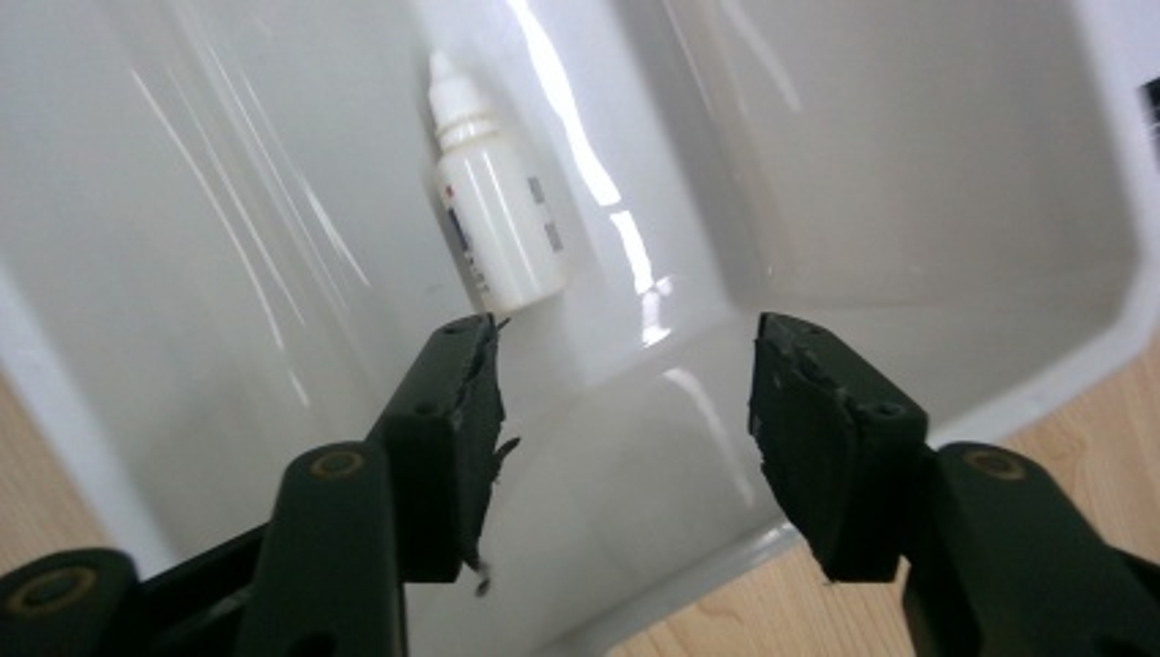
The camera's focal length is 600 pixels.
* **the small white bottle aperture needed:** 0.032 m.
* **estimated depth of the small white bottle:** 0.182 m.
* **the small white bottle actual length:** 0.087 m.
